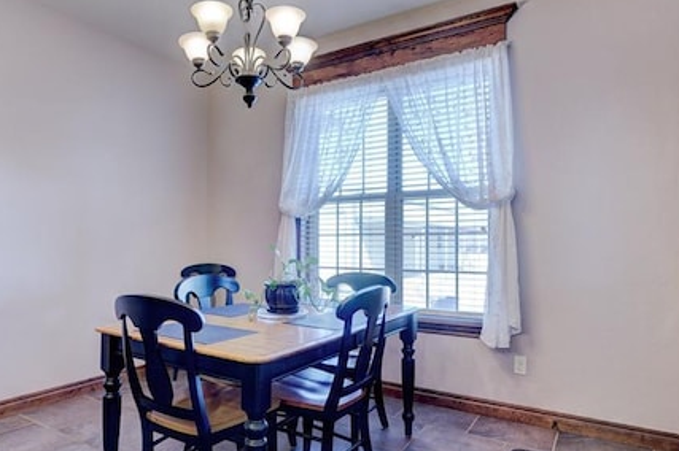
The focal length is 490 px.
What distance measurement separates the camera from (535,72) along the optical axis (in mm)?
3187

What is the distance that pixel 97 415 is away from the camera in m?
3.04

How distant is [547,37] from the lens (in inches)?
124

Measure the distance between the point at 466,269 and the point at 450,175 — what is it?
635 millimetres

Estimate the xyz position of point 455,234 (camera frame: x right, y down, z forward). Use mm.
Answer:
(773, 65, 3433)

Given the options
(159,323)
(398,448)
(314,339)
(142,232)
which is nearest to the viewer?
(159,323)

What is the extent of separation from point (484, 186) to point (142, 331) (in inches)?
90.0

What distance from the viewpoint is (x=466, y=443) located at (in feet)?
9.12

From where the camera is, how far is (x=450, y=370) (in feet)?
11.1

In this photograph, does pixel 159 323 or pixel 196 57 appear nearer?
pixel 159 323

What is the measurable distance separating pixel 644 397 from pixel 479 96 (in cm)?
199

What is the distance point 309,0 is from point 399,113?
0.97 m

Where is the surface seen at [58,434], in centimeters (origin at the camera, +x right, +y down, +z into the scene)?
(-165, 122, 270)

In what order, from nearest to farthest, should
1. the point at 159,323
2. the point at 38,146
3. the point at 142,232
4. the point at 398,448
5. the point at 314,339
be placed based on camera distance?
1. the point at 159,323
2. the point at 314,339
3. the point at 398,448
4. the point at 38,146
5. the point at 142,232

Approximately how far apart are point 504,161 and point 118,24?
2.90 m

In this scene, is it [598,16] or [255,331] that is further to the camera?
[598,16]

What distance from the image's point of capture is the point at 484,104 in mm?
3238

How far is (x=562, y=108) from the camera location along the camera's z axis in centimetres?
310

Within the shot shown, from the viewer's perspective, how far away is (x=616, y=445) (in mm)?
2829

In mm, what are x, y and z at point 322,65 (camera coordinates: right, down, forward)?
(-151, -1246, 3929)

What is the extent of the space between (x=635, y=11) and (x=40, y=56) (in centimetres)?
368

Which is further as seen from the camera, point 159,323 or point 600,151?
point 600,151

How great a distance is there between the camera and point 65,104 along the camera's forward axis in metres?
3.42
